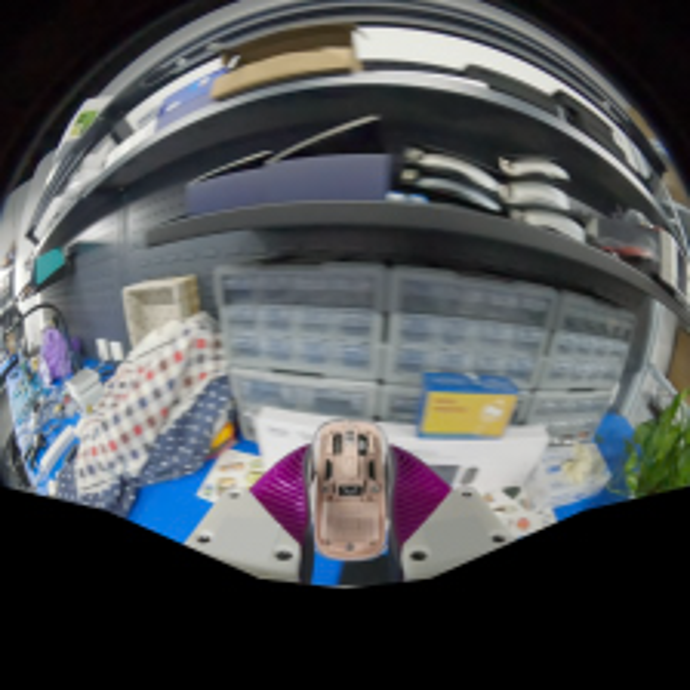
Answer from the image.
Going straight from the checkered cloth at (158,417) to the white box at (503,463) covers 65.2 centimetres.
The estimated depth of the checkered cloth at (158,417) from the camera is 40.8 centimetres.
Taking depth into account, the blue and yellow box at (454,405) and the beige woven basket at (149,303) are 82.8 centimetres apart.
